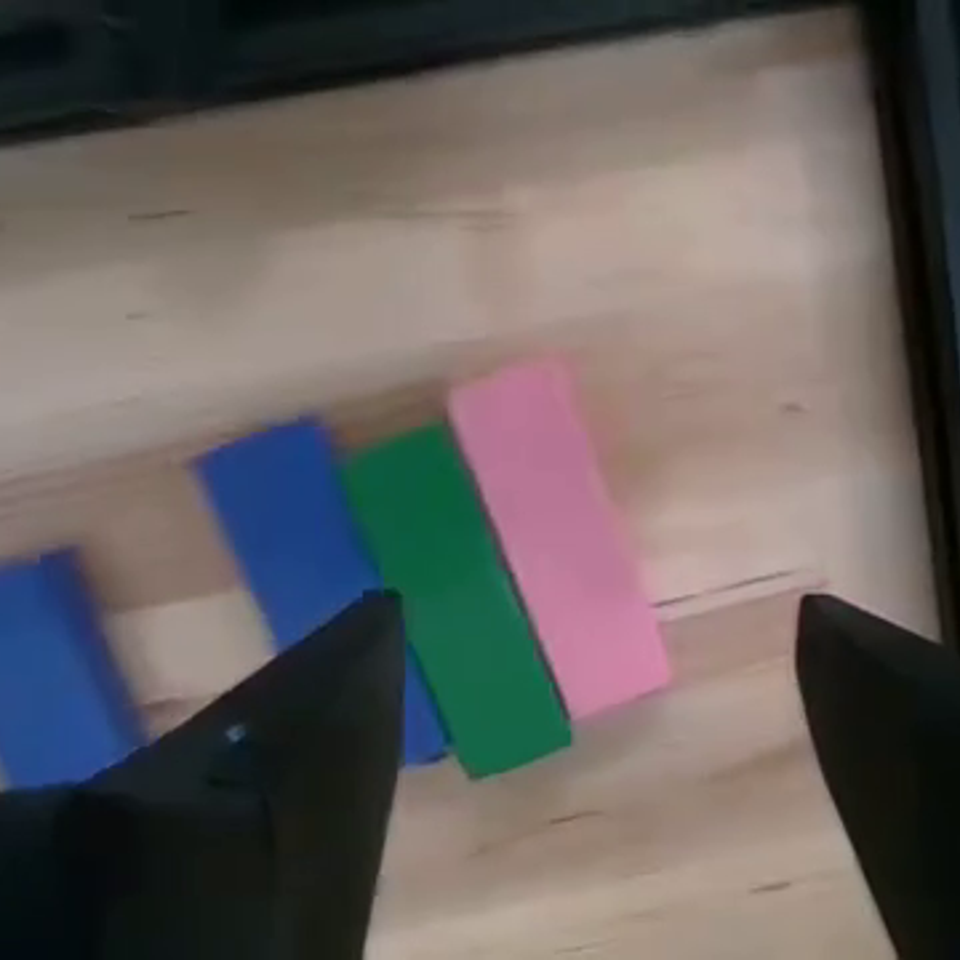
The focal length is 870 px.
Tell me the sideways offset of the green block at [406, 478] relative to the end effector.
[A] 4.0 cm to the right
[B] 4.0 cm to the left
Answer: B
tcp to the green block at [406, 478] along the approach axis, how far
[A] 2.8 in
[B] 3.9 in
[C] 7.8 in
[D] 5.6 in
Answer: A
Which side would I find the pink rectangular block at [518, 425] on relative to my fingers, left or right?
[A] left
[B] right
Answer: A
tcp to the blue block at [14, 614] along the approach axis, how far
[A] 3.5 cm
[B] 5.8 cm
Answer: B
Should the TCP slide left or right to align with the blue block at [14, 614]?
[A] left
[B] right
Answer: A
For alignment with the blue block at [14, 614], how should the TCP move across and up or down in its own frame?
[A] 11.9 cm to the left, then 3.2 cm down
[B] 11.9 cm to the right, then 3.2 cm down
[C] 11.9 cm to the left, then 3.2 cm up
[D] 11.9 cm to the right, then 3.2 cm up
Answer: A
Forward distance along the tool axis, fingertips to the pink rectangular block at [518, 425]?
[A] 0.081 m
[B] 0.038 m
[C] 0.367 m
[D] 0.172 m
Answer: A
